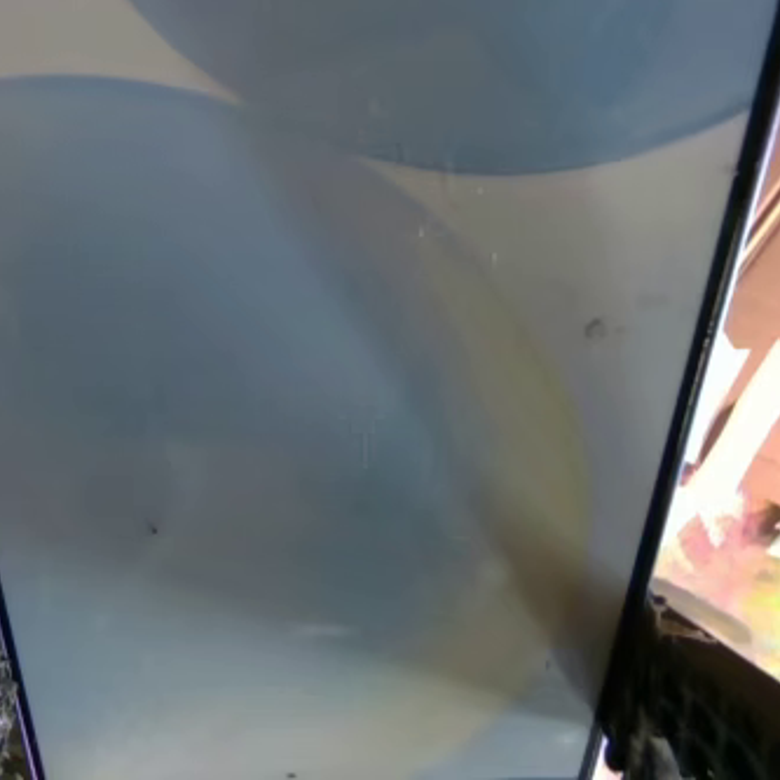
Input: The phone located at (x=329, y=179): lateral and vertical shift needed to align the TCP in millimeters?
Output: right 1 mm, up 57 mm
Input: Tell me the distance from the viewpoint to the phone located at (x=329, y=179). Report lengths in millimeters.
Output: 65 mm
